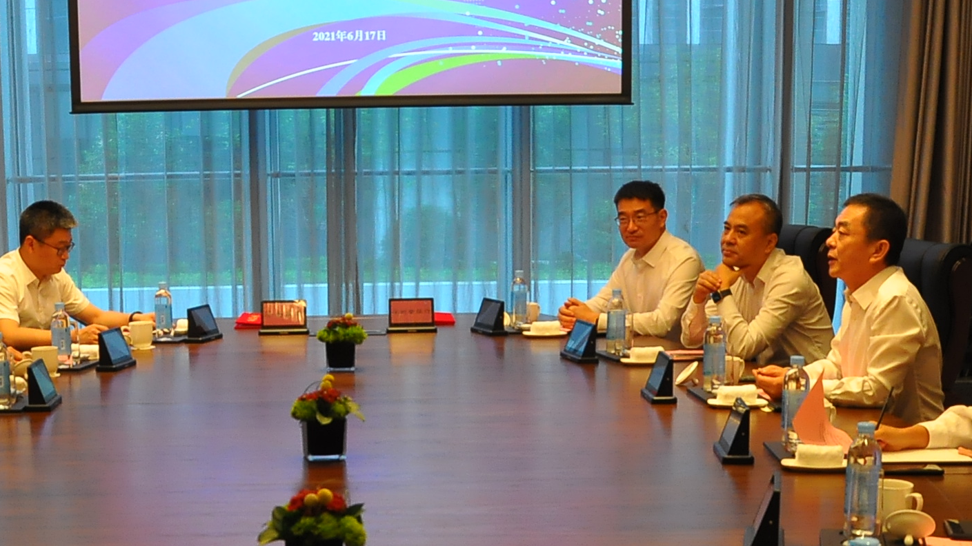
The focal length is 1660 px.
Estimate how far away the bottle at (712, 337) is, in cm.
492.1
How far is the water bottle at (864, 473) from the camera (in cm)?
310.2
